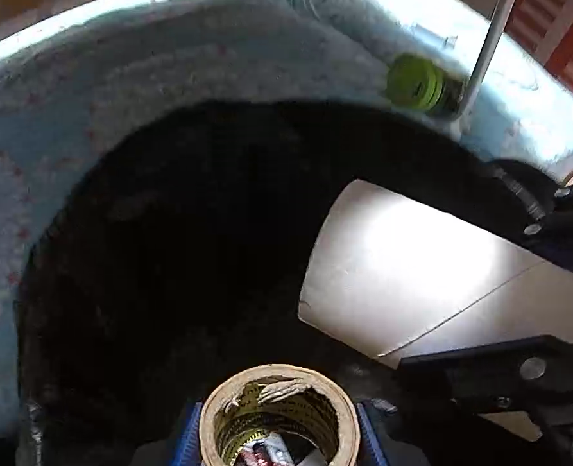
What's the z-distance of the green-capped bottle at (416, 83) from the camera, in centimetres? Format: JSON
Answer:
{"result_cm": 41.7}
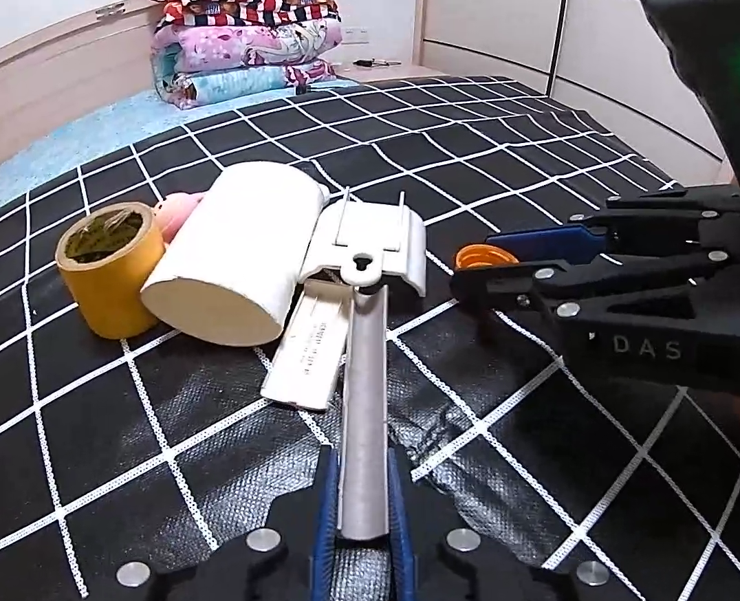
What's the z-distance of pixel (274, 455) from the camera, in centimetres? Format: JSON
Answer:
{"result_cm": 12.7}
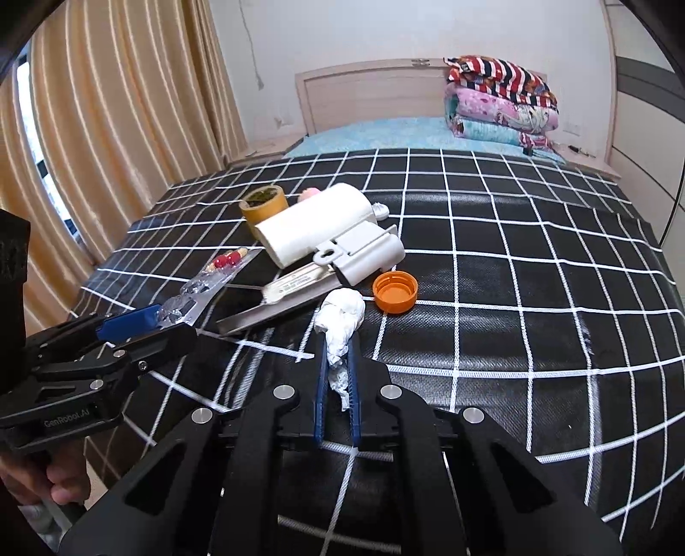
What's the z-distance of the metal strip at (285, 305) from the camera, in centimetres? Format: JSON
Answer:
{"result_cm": 18.3}
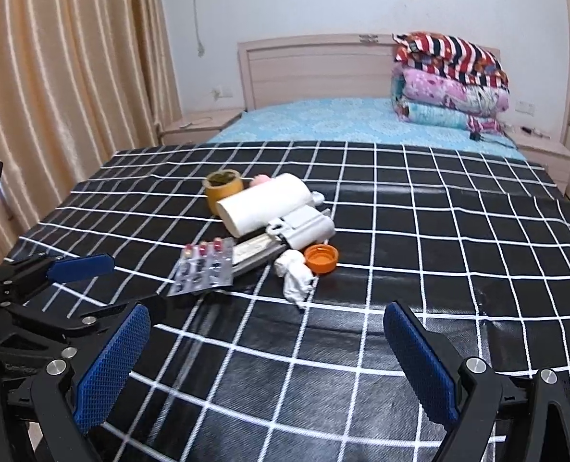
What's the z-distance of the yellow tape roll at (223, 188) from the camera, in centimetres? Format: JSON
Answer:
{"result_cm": 33.5}
